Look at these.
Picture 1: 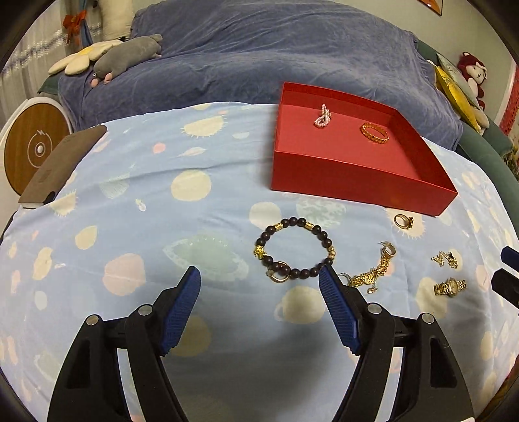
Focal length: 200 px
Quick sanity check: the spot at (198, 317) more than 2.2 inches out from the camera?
Yes.

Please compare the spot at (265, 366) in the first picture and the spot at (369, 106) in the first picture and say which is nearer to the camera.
The spot at (265, 366) in the first picture.

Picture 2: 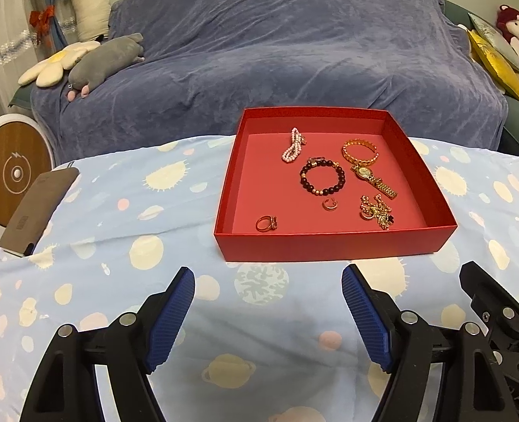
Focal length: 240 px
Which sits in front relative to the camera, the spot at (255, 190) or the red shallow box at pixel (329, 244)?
The red shallow box at pixel (329, 244).

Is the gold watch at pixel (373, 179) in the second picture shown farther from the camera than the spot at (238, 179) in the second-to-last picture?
Yes.

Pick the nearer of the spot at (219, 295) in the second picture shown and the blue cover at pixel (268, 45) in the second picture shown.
The spot at (219, 295) in the second picture shown.

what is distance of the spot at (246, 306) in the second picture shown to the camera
~8.2 inches.

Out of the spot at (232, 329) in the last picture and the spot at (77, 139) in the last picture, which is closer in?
The spot at (232, 329) in the last picture.

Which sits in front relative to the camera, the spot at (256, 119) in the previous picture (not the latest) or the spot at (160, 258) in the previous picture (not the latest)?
The spot at (160, 258) in the previous picture (not the latest).

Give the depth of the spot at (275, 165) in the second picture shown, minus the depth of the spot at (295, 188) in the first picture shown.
5.2 inches.

